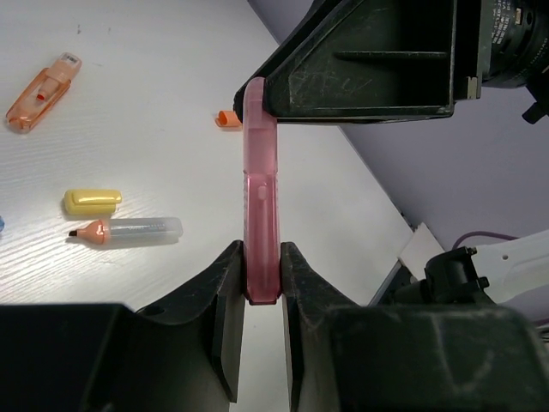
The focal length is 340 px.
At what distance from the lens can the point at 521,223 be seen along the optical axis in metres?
0.657

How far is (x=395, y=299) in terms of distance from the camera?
0.514 m

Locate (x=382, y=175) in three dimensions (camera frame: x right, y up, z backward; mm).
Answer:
(246, 83, -784)

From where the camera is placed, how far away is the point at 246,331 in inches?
3.71

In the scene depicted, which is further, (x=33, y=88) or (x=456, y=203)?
(x=456, y=203)

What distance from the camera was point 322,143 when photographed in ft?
2.150

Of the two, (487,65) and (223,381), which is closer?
(223,381)

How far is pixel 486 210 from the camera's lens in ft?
2.245

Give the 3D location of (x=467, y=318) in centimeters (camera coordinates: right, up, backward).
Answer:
(2.0, -1.1, -3.5)

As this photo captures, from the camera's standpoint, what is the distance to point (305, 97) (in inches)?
4.71

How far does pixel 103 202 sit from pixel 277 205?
24.1 cm

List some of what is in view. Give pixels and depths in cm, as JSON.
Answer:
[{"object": "pink highlighter", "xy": [261, 198], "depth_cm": 12.2}]

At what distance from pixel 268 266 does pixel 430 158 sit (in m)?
0.692

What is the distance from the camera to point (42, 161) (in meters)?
0.303

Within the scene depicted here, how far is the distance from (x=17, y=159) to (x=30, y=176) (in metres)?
0.019

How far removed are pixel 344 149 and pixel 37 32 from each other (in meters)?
0.532

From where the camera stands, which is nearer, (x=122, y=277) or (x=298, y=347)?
(x=298, y=347)

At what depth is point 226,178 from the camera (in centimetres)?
44.3
